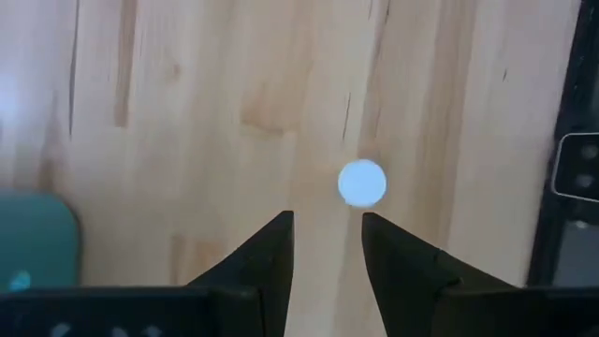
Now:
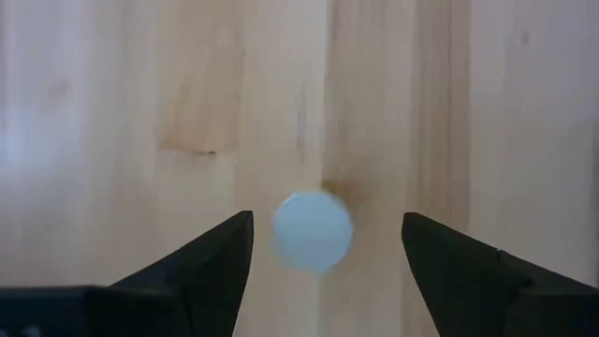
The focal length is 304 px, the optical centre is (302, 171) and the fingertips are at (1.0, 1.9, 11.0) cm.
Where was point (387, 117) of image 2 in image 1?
[406, 117]
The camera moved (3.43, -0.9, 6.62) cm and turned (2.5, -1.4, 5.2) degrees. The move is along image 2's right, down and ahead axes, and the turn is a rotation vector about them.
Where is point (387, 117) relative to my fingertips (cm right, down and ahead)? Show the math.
Match in image 1: (406, 117)
Lens distortion: small
Without the rotation = (406, 117) rotated by (-2.5, 1.4, -5.2) degrees = (409, 121)
Parallax in x = 409 - 387 = 22 px
Pixels from centre = 409 - 302 = 107 px
Depth = (focal length × move right - pixels from centre × move ahead) / parallax = (304 × 3.43 - 107 × 6.62) / 22 = (1042.72 - 708.34) / 22 = 334.38 / 22 = 15.2 cm
Right of the camera = (x - centre x) × depth / focal length = (387 - 302) × 15.2 / 304 = 4.2 cm
Down from the camera = (y - centre y) × depth / focal length = (117 - 171) × 15.2 / 304 = -2.7 cm
From the fingertips = (right, down, depth) - fingertips = (4.2, -2.7, 15.2) - (1.0, 1.9, 11.0) = (3.2, -4.6, 4.2) cm
Between the fingers? no
